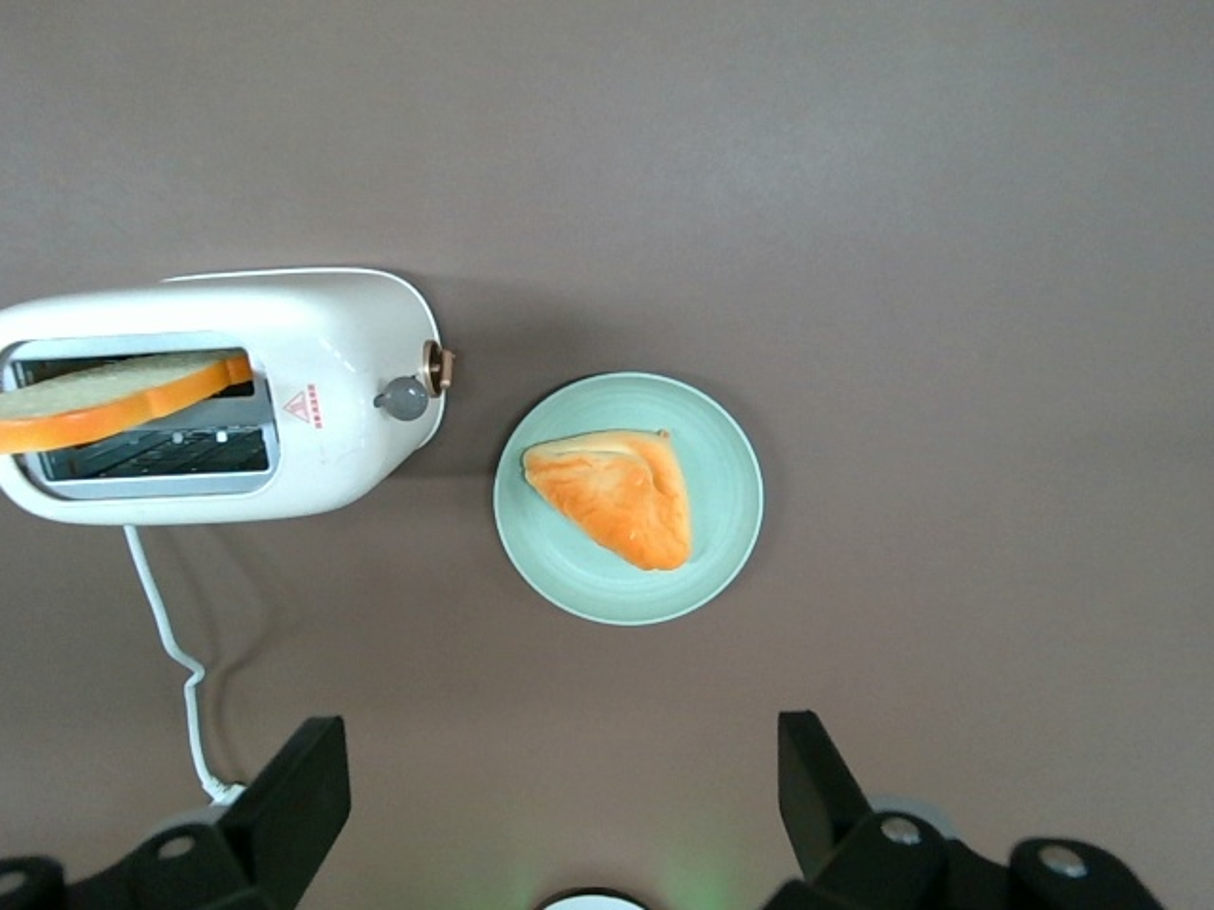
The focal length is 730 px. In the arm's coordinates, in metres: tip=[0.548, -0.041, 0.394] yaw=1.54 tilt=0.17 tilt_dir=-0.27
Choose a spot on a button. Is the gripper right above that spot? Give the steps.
Button: at (403, 397)
Where the gripper would land: (623, 379)
Gap right in the picture ≈ -0.116 m
Gap up in the picture ≈ 0.015 m (measured in the arm's xy plane; from this camera angle, the point appears below the landing spot)
Picture right, in the arm's axes = (cos(yaw), sin(yaw)) = (cos(1.54), sin(1.54)) = (0.031, 1.000)
Picture up, in the arm's axes = (-sin(yaw), cos(yaw)) = (-1.000, 0.031)
Move = gap right × picture right + gap up × picture up = -0.116 × (0.031, 1.000) + 0.015 × (-1.000, 0.031) = (-0.019, -0.116) m
New position = tip + move = (0.548, -0.041) + (-0.019, -0.116) = (0.529, -0.157) m
Distance to move = √((-0.019)² + (-0.116)²) = 0.118 m
Lined up (within 0.02 m)? 0.118 ≥ 0.02, so no
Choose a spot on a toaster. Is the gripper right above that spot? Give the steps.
Toaster: at (285, 484)
Where the gripper would land: (623, 379)
Gap right in the picture ≈ -0.181 m
Gap up in the picture ≈ -0.029 m
Picture right, in the arm's axes = (cos(yaw), sin(yaw)) = (cos(1.54), sin(1.54)) = (0.031, 1.000)
Picture up, in the arm's axes = (-sin(yaw), cos(yaw)) = (-1.000, 0.031)
Move = gap right × picture right + gap up × picture up = -0.181 × (0.031, 1.000) + (-0.029) × (-1.000, 0.031) = (0.023, -0.182) m
New position = tip + move = (0.548, -0.041) + (0.023, -0.182) = (0.571, -0.223) m
Distance to move = √(0.023² + (-0.182)²) = 0.183 m
Lined up (within 0.02 m)? 0.183 ≥ 0.02, so no
